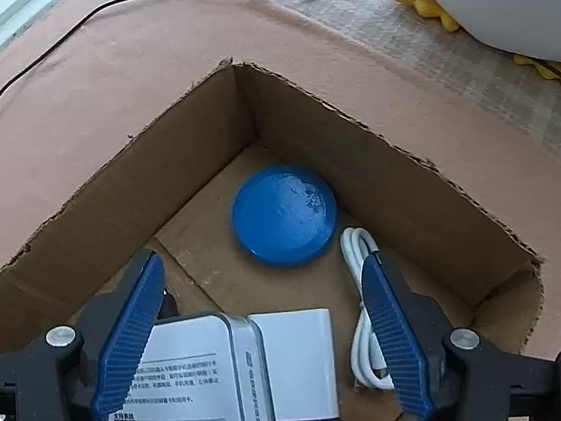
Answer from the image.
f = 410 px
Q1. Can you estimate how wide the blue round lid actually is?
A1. around 1.9 inches

